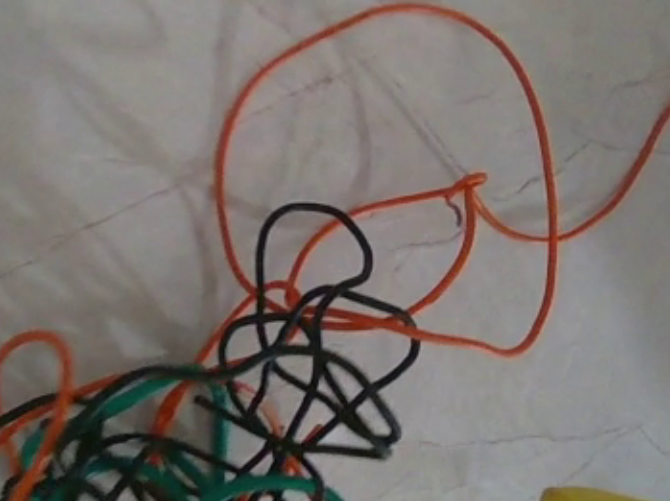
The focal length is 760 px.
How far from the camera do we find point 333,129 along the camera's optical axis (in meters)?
0.177

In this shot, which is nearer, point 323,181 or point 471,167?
point 323,181

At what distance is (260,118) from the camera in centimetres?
16.8

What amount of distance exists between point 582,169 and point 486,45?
46 millimetres

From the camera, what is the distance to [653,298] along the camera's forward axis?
0.771 feet

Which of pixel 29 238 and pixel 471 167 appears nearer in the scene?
pixel 29 238

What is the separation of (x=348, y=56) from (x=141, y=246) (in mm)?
66

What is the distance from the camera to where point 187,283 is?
0.163m

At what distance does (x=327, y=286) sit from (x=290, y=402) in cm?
2.8

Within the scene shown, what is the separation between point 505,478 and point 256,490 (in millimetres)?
93

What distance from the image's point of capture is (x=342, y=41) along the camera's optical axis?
0.176 meters

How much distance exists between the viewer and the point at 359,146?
18.1cm

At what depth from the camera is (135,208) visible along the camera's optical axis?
155 millimetres

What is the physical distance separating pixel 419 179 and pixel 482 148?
2.0 cm

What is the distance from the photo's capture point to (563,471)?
225mm

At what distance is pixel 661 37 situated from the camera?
22.6cm

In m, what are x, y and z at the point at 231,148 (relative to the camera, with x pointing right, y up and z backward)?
(-0.023, 0.022, -0.165)

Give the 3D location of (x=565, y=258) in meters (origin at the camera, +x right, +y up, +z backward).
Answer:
(0.061, -0.002, -0.217)

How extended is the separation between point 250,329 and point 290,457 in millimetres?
30

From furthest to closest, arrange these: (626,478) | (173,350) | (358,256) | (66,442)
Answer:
(626,478)
(358,256)
(173,350)
(66,442)

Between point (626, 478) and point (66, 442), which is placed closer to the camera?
point (66, 442)

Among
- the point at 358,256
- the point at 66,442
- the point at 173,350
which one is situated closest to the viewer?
the point at 66,442

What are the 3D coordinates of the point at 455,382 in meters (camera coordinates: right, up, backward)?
(0.030, -0.034, -0.202)
